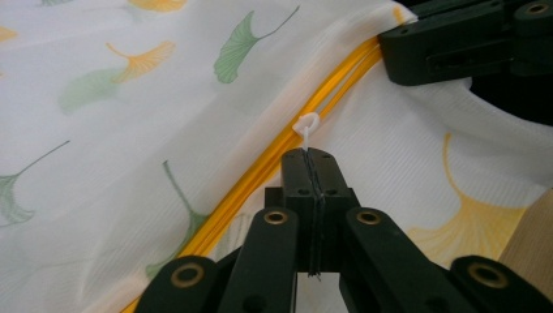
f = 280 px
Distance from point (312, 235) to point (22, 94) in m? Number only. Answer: 0.211
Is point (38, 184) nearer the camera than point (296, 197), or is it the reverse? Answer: point (296, 197)
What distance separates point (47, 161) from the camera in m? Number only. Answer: 0.154
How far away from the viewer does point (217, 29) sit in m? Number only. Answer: 0.246
